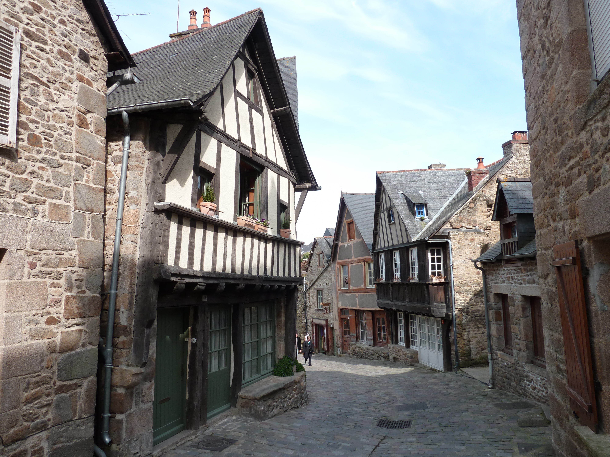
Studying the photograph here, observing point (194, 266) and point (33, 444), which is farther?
point (194, 266)

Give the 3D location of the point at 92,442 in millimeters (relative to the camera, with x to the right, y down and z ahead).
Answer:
(-2144, 2167, 4469)

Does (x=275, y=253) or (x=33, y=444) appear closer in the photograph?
(x=33, y=444)

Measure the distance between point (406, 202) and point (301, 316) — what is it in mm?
10982

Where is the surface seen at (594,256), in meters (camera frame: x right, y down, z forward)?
(2.40, 0.23, 3.66)

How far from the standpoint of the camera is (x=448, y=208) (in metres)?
15.7

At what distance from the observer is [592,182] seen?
3568mm

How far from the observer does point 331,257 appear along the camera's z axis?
2127 cm

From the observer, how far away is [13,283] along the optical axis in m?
3.85

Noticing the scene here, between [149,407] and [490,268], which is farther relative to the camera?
[490,268]

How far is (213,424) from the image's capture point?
665 centimetres

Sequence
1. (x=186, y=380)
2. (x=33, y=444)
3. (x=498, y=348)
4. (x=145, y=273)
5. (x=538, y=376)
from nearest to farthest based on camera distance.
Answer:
(x=33, y=444), (x=145, y=273), (x=186, y=380), (x=538, y=376), (x=498, y=348)

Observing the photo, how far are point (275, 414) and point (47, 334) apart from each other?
4707 millimetres

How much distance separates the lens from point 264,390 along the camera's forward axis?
24.9 feet

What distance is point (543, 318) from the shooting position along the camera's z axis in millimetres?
5152

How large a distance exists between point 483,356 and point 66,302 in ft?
41.1

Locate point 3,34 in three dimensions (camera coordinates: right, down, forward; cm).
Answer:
(-264, -169, 386)

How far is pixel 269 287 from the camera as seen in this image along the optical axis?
7984 millimetres

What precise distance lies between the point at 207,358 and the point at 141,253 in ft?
7.41

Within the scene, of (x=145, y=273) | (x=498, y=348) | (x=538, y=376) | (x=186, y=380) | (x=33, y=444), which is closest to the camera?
(x=33, y=444)

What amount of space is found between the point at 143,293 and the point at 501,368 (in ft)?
27.3

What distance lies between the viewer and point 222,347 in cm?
720

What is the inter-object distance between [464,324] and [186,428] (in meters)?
9.80
